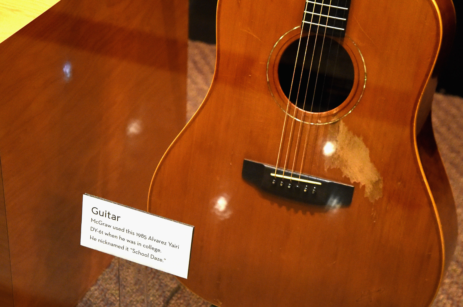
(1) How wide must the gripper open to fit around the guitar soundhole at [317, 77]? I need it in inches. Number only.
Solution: 4.0
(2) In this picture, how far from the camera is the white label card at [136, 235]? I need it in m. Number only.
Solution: 1.039
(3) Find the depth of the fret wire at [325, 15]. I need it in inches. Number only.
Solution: 38.5
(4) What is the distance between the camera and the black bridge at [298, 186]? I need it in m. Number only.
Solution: 1.055
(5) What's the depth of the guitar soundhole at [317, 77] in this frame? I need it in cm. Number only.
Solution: 104.6
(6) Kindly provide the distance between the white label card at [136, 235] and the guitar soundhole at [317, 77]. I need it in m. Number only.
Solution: 0.311
